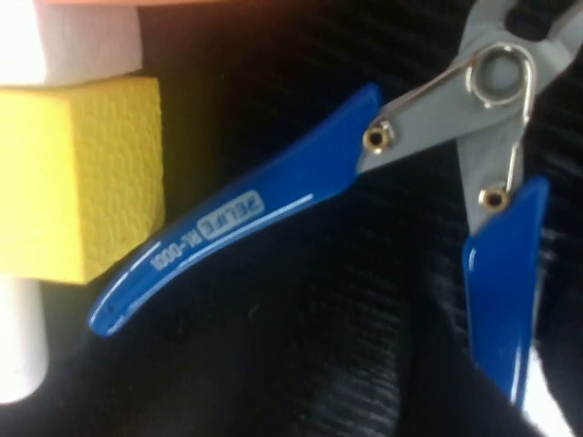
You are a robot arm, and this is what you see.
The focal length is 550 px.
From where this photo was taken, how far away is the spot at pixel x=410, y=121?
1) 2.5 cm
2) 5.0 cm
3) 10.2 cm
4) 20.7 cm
3
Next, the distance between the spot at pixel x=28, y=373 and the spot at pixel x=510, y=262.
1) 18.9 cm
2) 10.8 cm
2
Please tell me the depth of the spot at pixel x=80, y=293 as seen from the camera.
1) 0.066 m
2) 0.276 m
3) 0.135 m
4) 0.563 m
3
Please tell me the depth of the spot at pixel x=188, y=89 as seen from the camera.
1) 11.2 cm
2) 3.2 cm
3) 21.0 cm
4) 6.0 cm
1
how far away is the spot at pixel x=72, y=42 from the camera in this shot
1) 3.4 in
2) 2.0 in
1
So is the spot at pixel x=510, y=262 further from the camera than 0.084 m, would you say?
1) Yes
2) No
1
